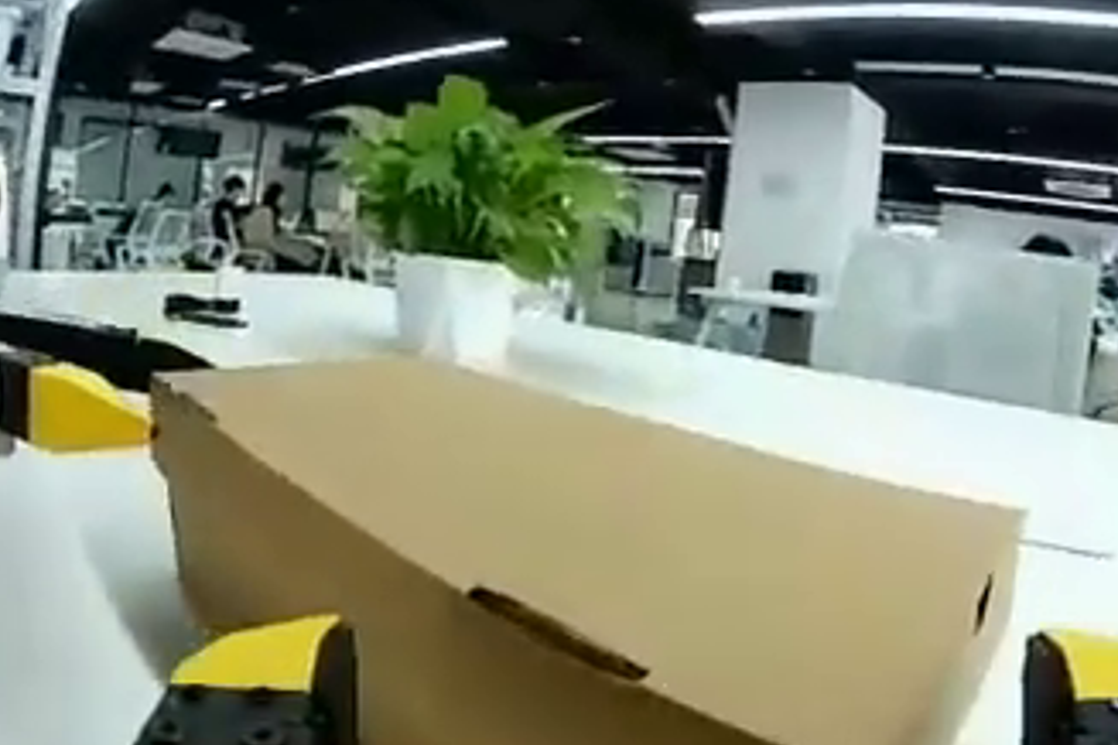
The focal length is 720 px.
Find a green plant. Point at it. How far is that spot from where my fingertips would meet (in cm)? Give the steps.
Where the fingertips would meet: pixel (729, 607), depth: about 12.8 cm
Green plant: pixel (453, 179), depth: about 74.3 cm
Ahead = object depth - fingertip depth = 74.3 - 12.8 = 61.5 cm
Right of the fingertips: about -24.5 cm
Down from the fingertips: about -20.0 cm
Distance = sqrt(ahead^2 + right^2 + down^2) = sqrt(61.5^2 + (-24.5)^2 + (-20.0)^2) = 69.2 cm
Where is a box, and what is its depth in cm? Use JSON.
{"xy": [671, 668], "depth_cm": 10.1}
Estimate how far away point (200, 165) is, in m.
5.021
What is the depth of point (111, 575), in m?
0.231
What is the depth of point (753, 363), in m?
1.153
